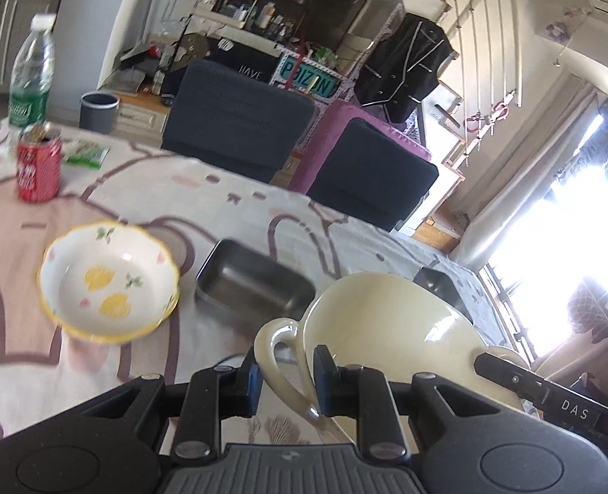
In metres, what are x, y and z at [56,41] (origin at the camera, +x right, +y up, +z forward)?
(-1.486, 1.334, 1.305)

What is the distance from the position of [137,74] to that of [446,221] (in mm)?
2852

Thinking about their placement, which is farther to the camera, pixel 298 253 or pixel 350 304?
pixel 298 253

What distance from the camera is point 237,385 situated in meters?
0.094

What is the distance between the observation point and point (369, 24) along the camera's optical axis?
1.815m

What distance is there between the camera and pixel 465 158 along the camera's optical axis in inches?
92.19

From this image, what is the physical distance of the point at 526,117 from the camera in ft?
8.209

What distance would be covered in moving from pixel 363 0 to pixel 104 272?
246.5cm

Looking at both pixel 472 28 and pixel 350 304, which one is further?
pixel 472 28

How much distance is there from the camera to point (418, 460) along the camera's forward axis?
0.180ft

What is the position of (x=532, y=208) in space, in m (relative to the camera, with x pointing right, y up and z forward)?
(2.098, 0.402, 2.504)

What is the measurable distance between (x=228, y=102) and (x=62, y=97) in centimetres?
165.2

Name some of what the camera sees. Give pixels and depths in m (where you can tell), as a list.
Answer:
- cream two-handled bowl (387,321): 0.194 m
- red soda can (39,161): 0.299 m
- green packet (86,155): 0.438 m
- water bottle (32,75)
- rectangular steel dish (253,287): 0.426 m

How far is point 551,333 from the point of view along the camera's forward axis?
207.1 cm

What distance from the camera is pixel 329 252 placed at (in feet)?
1.884

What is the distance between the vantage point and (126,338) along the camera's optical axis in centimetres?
25.4

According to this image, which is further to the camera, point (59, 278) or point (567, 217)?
point (567, 217)

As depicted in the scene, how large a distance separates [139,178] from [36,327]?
0.970ft
